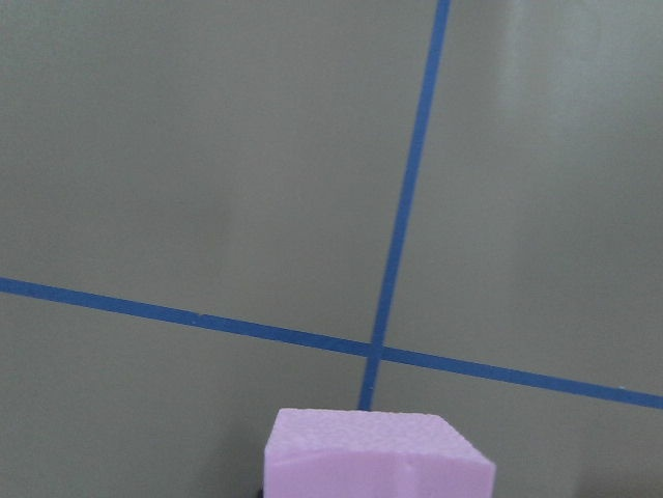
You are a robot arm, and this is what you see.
What distance is the spot at (249, 329) from the camera at (cm)? Digits only.

36.1

What distance is the spot at (374, 109) from the camera at (cm)? Digits only.

37.7

What distance is the spot at (267, 25) from the camera at (cm)? Digits only.

37.3

What distance is the spot at (115, 445) from the camera at (cm)? Digits only.

35.0

What distance is the spot at (659, 418) from the camera at (cm)? Digits only.

38.6

